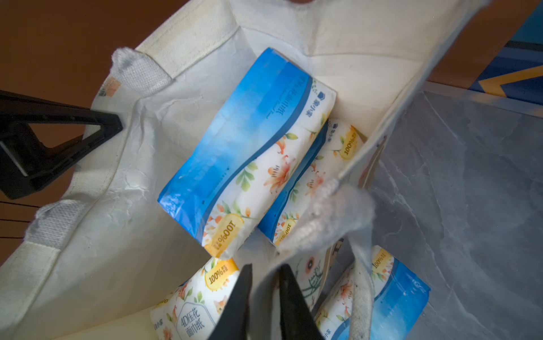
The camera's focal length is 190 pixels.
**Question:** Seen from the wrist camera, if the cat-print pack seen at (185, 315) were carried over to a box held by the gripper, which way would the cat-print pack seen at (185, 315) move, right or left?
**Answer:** right

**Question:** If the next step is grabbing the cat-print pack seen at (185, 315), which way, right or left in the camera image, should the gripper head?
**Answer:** left

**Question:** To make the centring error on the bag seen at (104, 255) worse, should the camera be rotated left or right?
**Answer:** right

